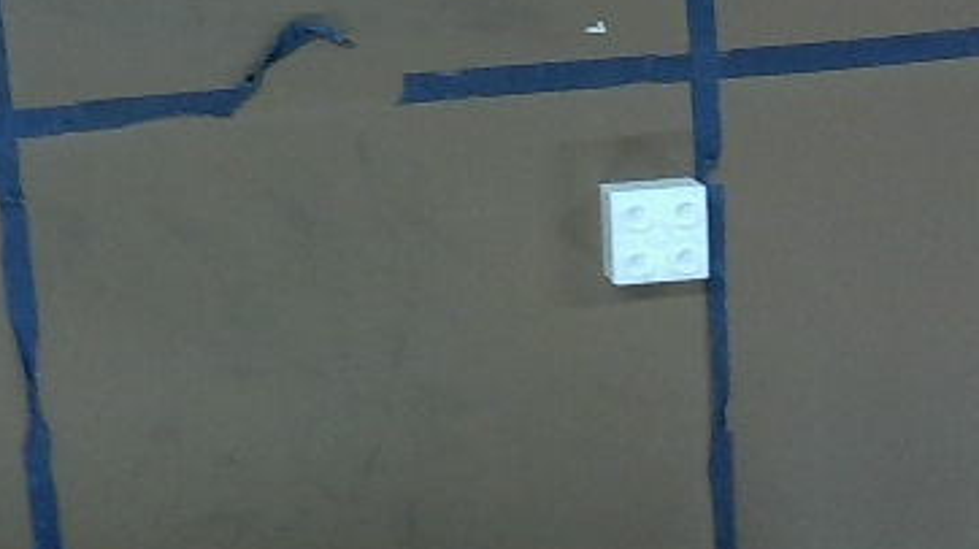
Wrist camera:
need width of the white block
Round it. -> 3 centimeters.
